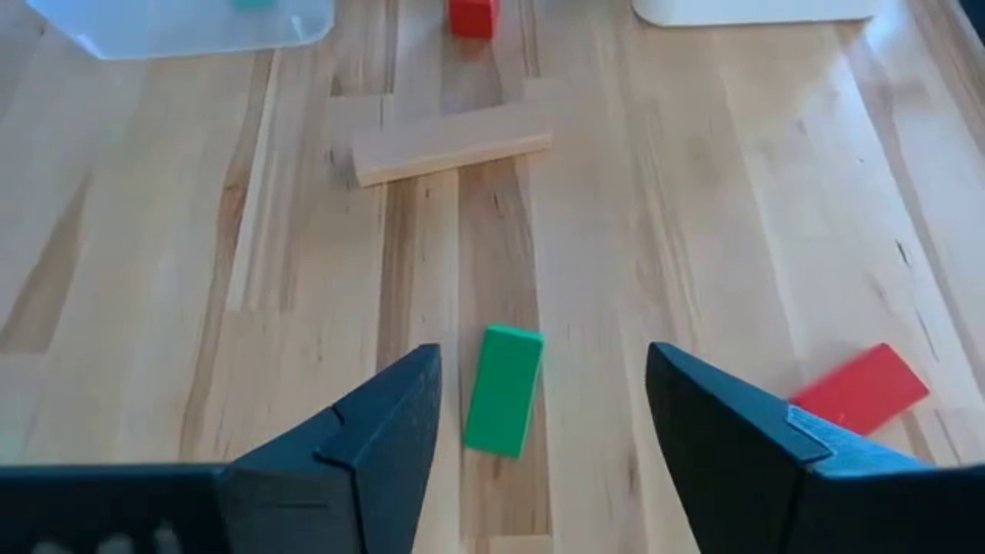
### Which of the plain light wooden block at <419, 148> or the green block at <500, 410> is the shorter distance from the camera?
The green block.

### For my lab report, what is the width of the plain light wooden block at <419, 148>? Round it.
3 centimeters.

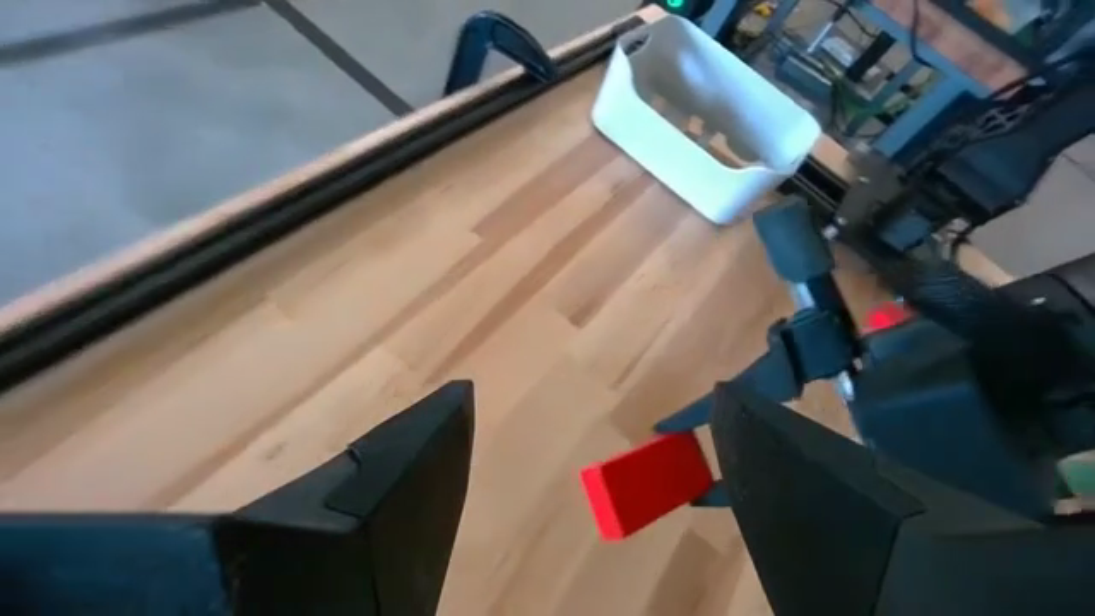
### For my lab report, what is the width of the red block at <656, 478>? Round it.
3 centimeters.

